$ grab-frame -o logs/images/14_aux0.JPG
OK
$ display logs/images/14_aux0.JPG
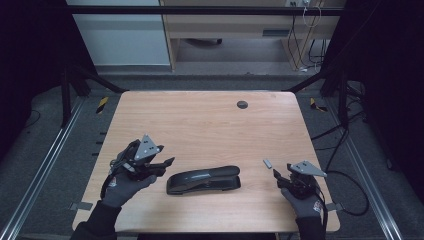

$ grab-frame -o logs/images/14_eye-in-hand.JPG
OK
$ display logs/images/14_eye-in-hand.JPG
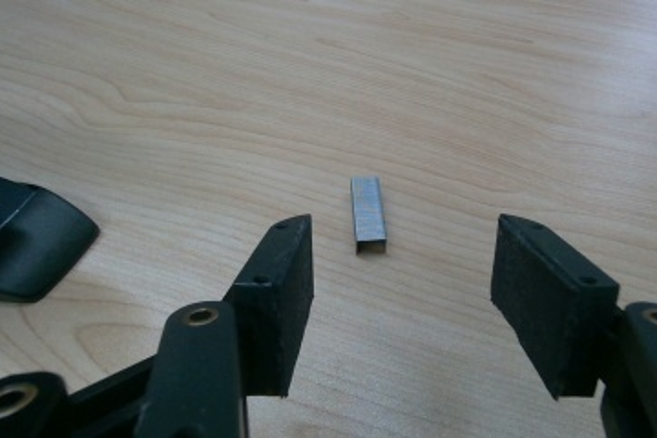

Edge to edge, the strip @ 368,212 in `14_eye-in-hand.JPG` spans 14 mm.
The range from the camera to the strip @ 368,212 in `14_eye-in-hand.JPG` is 169 mm.
